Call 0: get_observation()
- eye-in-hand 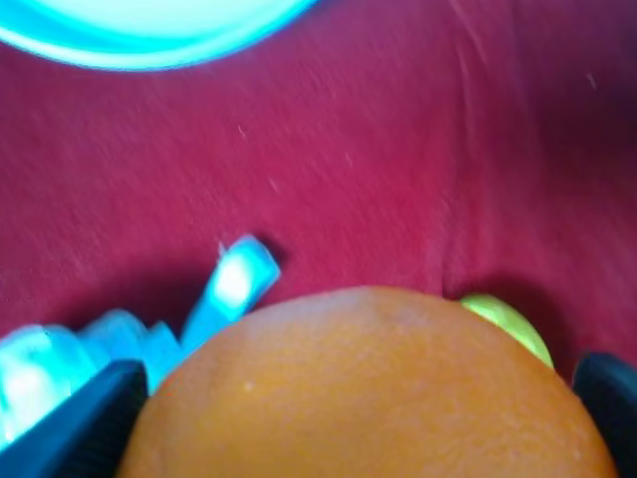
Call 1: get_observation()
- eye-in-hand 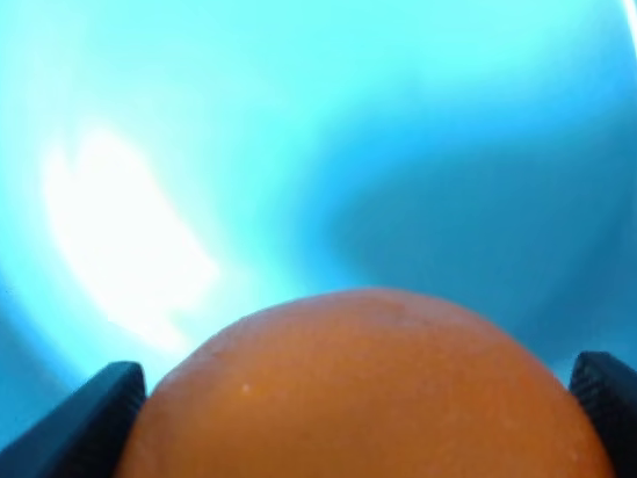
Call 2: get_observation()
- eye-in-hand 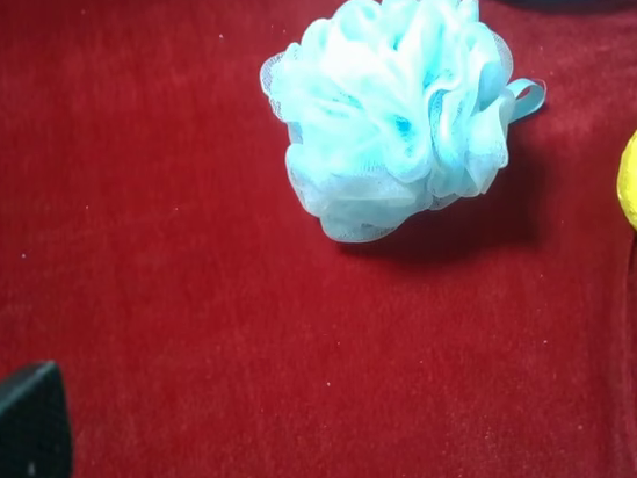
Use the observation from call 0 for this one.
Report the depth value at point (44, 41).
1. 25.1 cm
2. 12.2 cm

1.

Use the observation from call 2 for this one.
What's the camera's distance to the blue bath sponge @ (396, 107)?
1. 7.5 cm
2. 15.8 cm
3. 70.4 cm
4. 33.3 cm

4.

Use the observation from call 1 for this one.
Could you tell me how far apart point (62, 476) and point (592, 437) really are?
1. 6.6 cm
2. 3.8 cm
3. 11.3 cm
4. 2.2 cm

1.

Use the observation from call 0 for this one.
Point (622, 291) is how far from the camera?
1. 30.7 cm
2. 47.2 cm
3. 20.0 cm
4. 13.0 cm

1.

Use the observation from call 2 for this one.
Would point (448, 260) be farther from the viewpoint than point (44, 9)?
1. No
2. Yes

1.

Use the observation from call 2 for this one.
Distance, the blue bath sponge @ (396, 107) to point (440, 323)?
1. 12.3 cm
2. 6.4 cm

1.

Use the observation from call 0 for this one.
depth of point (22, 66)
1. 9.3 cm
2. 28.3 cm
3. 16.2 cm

2.

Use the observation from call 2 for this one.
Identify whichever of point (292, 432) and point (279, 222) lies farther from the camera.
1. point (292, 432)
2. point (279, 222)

2.

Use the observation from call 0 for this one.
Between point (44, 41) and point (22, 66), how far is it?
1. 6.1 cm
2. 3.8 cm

2.

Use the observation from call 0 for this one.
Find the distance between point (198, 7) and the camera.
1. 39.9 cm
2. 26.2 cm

2.

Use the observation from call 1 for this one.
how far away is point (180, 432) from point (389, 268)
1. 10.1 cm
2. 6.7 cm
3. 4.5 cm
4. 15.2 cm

1.

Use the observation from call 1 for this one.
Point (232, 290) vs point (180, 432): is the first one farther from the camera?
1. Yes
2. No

1.

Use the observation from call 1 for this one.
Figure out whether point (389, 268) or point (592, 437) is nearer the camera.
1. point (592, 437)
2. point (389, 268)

1.

